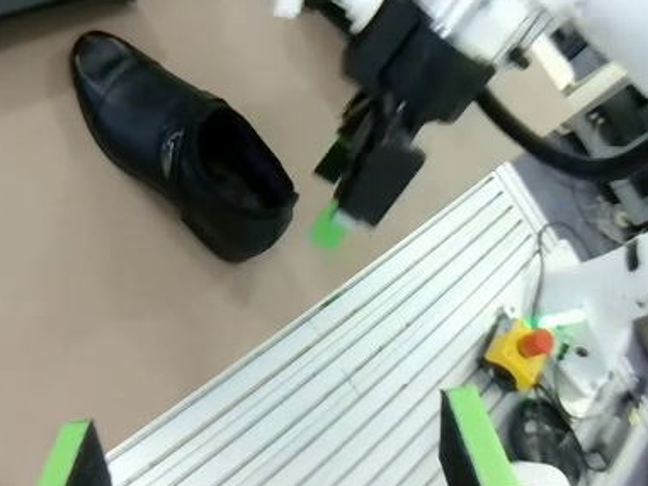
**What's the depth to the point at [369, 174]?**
approx. 0.407 m

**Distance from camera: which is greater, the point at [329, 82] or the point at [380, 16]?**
the point at [329, 82]

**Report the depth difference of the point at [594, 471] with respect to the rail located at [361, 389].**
approx. 0.149 m

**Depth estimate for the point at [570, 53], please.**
approx. 2.748 m

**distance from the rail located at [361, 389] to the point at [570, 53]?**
approx. 2.545 m

